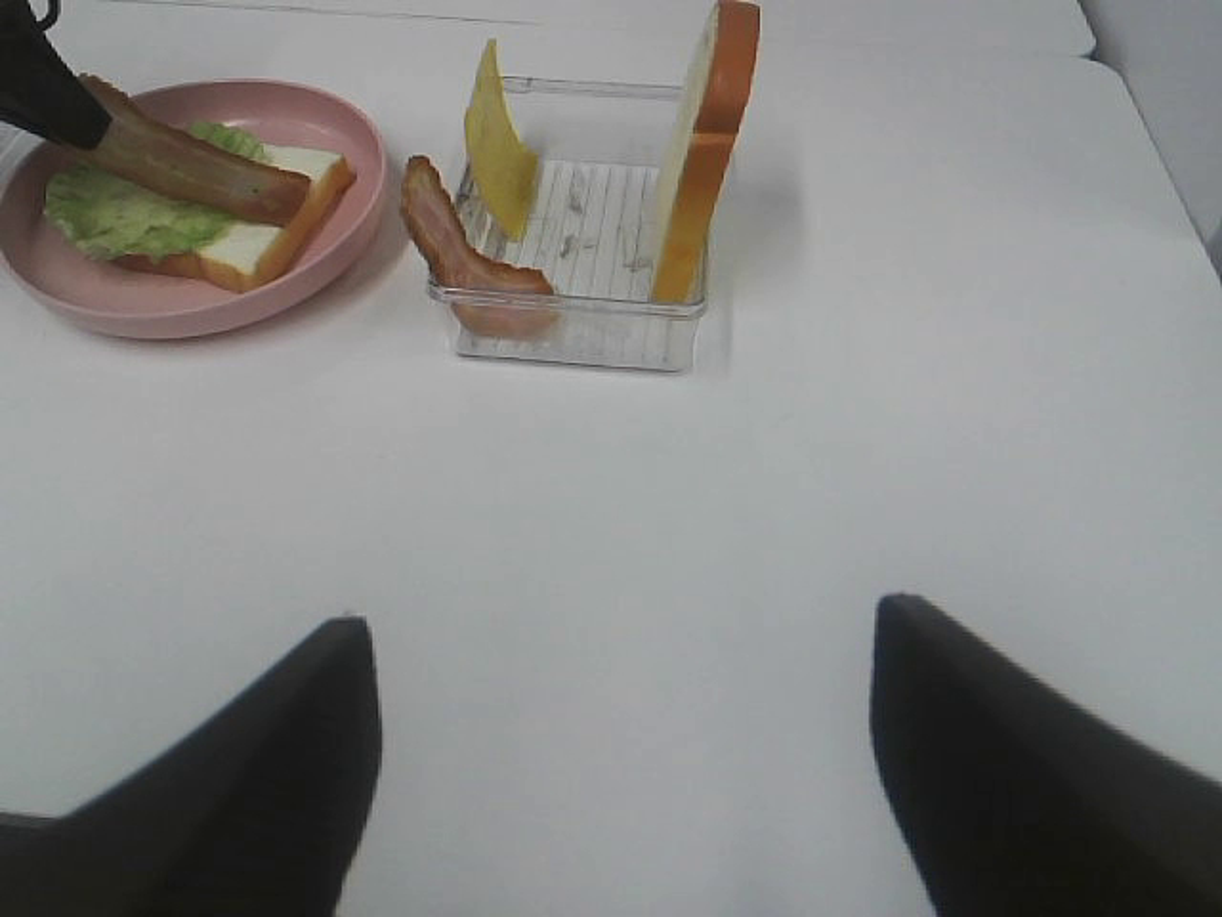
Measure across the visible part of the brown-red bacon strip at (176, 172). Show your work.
Real size ≈ 3.4 cm
Endpoints: (165, 196), (193, 137)
Apparent size = √((193 - 165)² + (196 - 137)²) = 65 px
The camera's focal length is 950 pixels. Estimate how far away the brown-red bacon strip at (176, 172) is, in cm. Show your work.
Distance from the camera = focal length · real size / apparent size = 950 · 3.4 / 65 = 49.7 cm
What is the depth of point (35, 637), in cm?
38.1
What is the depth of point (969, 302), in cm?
50.3
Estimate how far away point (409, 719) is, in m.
0.36
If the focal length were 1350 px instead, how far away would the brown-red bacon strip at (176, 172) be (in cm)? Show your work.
Distance from the camera = focal length · real size / apparent size = 1350 · 3.4 / 65 = 70.6 cm
